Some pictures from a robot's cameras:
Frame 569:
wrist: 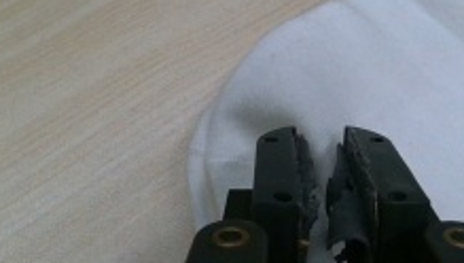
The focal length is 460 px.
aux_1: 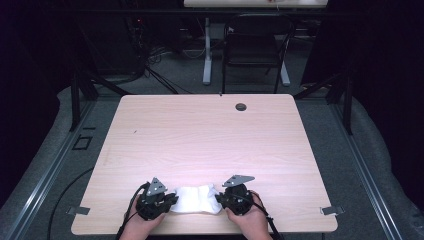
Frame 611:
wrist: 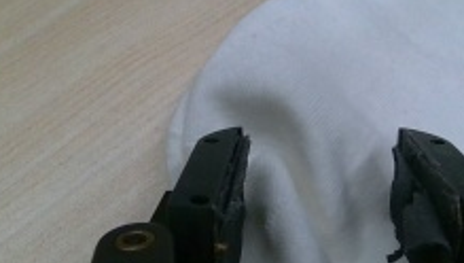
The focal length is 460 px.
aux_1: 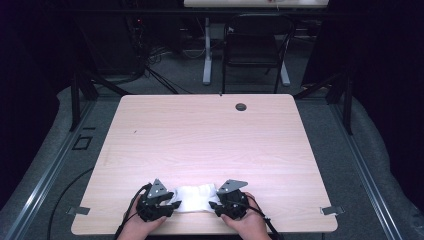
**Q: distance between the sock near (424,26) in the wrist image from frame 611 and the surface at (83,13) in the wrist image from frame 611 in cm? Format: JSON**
{"result_cm": 10}

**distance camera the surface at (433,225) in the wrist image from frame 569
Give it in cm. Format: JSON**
{"result_cm": 7}

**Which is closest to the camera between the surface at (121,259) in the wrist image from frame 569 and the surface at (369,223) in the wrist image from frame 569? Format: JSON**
{"result": "surface at (369,223) in the wrist image from frame 569"}

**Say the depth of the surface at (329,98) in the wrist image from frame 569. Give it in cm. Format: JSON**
{"result_cm": 11}

